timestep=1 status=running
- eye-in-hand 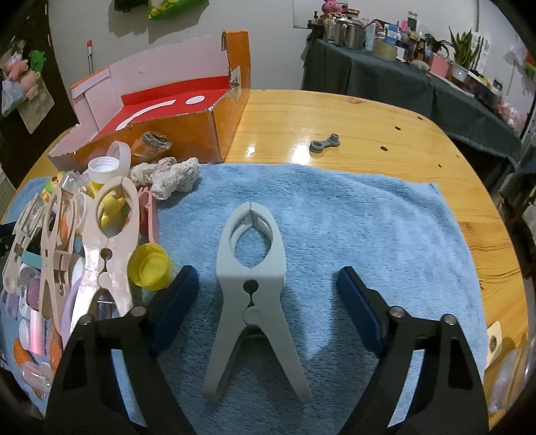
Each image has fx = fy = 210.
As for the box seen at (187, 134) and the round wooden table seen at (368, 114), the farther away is the round wooden table.
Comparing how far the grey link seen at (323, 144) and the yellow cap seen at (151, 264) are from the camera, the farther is the grey link.
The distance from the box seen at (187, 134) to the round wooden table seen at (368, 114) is 252 mm.
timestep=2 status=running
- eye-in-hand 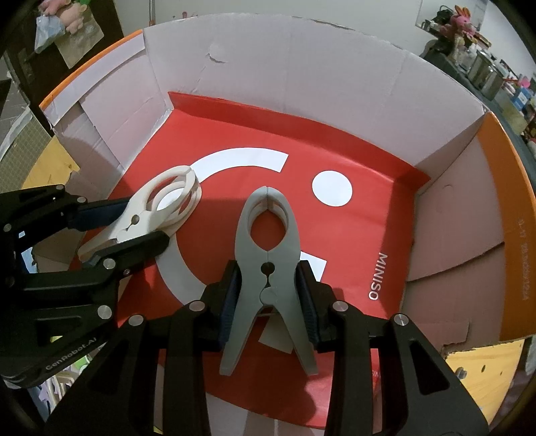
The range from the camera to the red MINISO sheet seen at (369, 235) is 131 mm.
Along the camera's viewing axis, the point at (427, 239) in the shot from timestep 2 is 110 mm out.
